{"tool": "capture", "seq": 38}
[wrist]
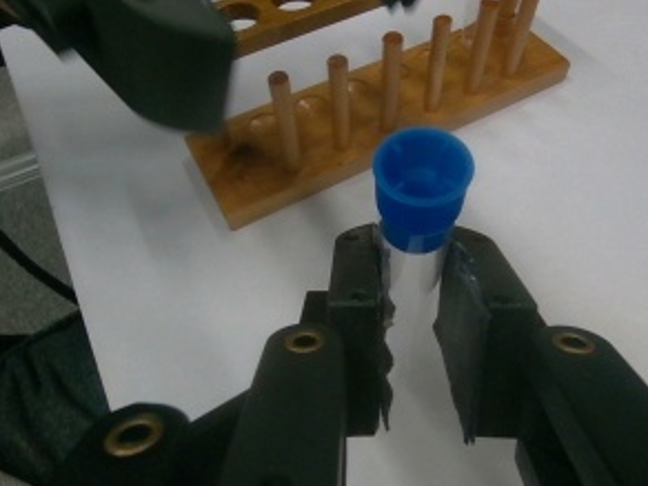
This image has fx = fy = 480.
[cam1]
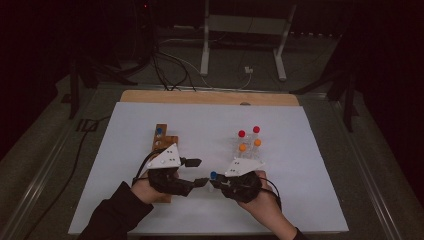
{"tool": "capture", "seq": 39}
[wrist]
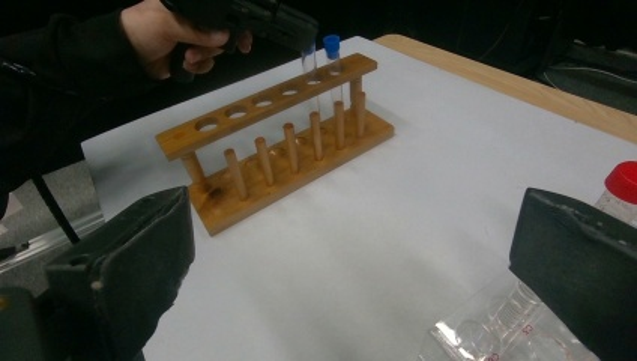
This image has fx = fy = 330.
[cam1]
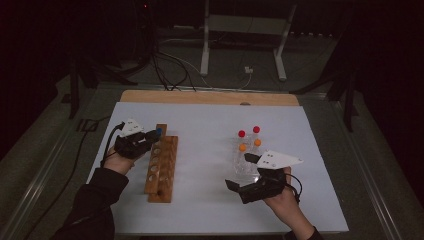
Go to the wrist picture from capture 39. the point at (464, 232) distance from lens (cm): 29.1
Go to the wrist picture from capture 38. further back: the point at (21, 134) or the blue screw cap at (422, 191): point at (21, 134)
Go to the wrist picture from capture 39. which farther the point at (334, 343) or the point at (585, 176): point at (585, 176)
